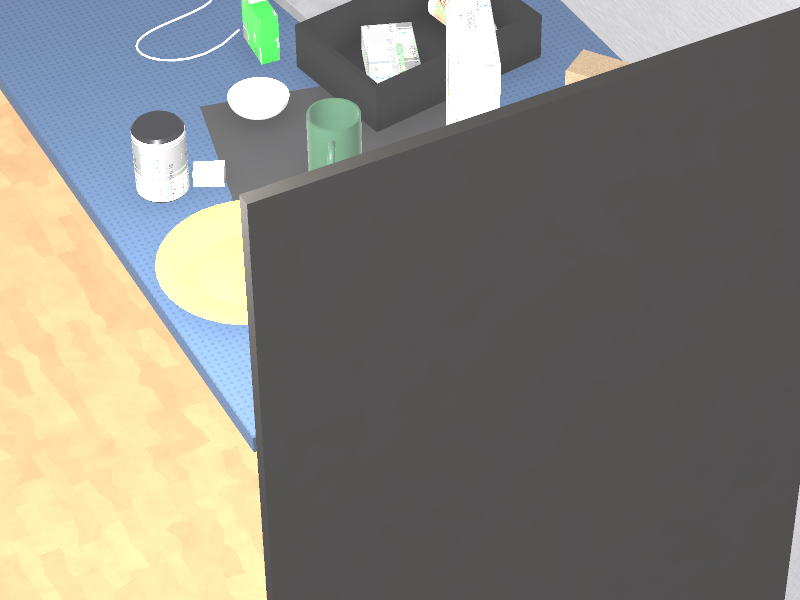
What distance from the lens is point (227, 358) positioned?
3266 mm

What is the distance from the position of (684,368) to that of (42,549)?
4.304ft

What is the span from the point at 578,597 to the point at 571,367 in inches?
18.03

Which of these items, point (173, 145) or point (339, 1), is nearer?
point (173, 145)

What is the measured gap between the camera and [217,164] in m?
3.532

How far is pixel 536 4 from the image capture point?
3.858 meters

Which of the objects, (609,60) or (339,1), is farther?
(339,1)

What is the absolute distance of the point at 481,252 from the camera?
3078 millimetres

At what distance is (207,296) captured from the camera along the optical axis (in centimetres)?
334.7

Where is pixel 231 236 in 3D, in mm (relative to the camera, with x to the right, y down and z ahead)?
(-229, -86, 3443)

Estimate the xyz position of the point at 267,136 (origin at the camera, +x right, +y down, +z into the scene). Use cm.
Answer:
(-18.9, -23.3, 361.6)

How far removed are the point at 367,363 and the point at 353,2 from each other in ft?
2.688

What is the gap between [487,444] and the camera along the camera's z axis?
3301 millimetres

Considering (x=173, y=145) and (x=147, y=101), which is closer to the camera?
(x=173, y=145)

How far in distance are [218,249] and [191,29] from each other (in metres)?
0.526

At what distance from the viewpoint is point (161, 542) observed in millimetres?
4230

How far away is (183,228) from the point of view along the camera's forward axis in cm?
343.6
